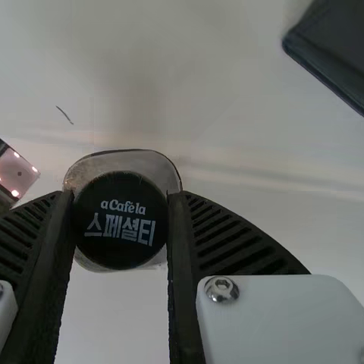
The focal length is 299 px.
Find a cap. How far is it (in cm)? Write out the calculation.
Position in the image: (120, 254)
Edge pixels: (120, 171), (120, 268)
Apparent size = 268 − 171 = 97 px
Real size ≈ 3.6 cm
Distance from the camera = focal length × real size / apparent size = 299 × 3.6 / 97 = 11.1 cm
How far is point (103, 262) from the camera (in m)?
0.112
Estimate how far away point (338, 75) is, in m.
0.269
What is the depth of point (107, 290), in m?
0.275
